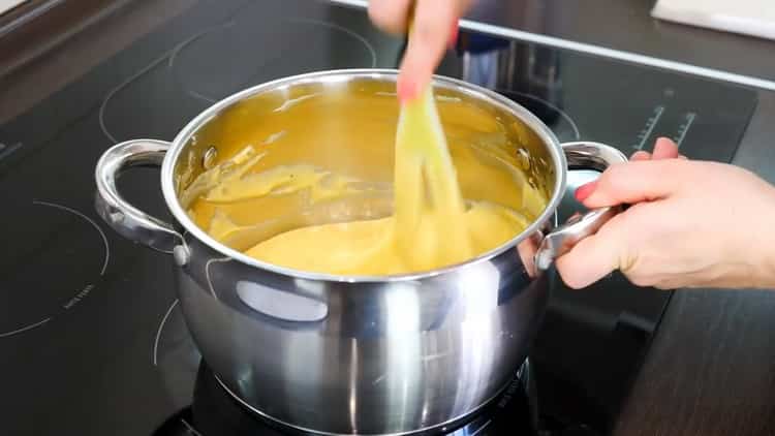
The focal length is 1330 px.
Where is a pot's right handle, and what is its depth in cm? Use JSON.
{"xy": [591, 217], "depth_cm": 64.9}
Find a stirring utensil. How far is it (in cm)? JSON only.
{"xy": [428, 185], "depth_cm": 72.1}
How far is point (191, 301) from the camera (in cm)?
64.5
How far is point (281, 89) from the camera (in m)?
0.743
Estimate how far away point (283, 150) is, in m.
0.799
